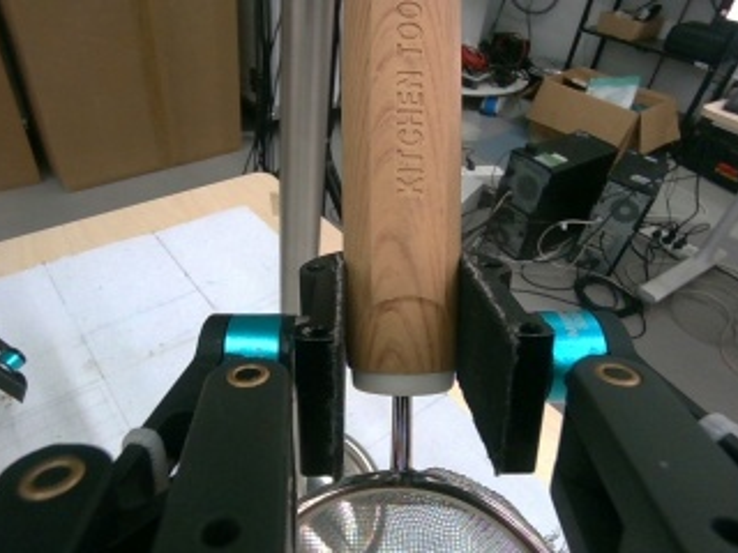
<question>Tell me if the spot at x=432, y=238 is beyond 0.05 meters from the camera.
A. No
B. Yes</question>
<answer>B.</answer>
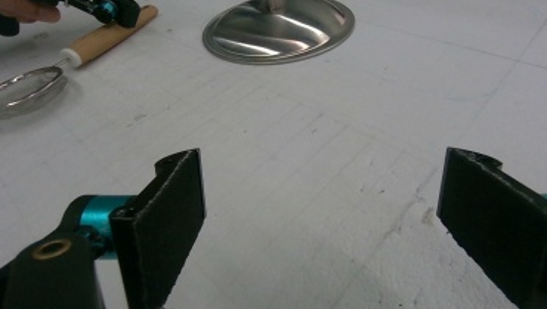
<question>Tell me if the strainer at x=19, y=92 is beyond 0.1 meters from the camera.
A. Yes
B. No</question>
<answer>A.</answer>
